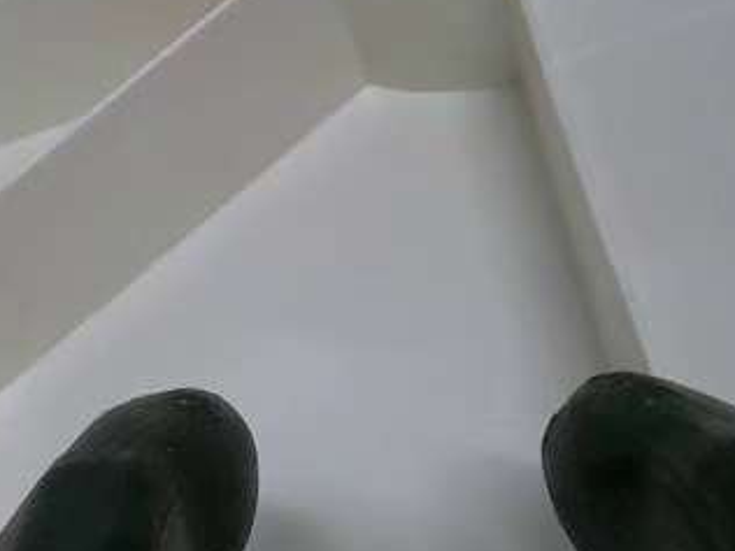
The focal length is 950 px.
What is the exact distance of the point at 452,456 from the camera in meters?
0.129

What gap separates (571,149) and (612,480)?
0.064 metres

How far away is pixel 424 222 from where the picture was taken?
162 millimetres

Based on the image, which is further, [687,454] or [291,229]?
[291,229]

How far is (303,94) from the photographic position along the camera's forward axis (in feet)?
0.590

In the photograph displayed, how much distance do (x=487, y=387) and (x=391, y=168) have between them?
5.2 cm

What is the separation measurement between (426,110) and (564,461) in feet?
0.320

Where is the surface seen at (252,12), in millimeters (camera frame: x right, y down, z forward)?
(-20, -44, 166)

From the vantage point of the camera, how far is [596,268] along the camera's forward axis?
0.429ft

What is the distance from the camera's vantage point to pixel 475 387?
137mm

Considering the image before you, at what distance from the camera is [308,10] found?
6.78 inches

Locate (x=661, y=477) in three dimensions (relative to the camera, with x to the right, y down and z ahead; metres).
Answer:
(0.024, 0.016, 0.075)

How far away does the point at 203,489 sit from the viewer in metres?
0.083

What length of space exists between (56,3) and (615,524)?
5.98 inches

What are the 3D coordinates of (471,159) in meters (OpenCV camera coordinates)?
(0.018, -0.020, 0.167)

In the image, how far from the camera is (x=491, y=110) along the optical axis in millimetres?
172

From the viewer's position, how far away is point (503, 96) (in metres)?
0.173

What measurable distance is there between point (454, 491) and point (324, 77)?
0.290 feet

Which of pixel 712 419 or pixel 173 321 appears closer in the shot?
pixel 712 419

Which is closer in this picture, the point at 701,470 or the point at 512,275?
the point at 701,470

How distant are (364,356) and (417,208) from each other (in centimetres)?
3.1
